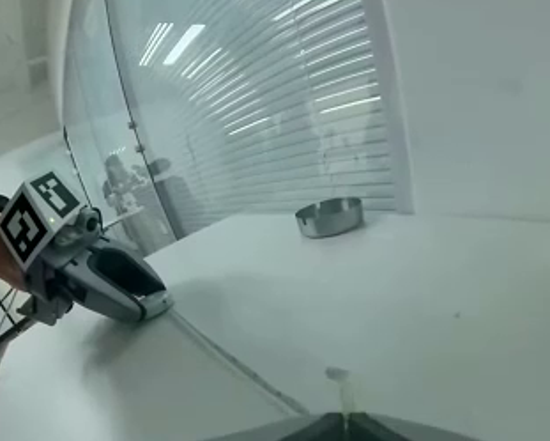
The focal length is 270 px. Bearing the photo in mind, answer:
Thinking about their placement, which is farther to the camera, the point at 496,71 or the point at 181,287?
the point at 181,287

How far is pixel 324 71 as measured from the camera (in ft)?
1.395

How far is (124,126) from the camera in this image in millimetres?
1201

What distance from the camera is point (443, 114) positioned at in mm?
290

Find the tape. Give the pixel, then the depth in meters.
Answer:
(236, 365), 0.175 meters

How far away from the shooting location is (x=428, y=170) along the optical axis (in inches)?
12.89

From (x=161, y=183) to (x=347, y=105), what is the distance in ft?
2.928

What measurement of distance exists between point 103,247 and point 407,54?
0.443 m

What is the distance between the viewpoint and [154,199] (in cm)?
123.4

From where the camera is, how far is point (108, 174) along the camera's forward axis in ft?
5.161

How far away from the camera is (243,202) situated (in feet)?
2.452

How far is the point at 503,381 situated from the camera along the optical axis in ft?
0.270

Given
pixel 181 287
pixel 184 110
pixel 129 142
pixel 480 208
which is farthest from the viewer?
pixel 129 142

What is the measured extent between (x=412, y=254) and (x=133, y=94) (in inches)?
46.26

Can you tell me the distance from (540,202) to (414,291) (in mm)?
216

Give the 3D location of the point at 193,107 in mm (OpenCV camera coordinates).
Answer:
(-228, -311, 751)

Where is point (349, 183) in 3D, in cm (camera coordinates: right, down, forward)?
(12.9, -6.9, 46.9)

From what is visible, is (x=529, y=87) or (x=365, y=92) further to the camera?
(x=365, y=92)
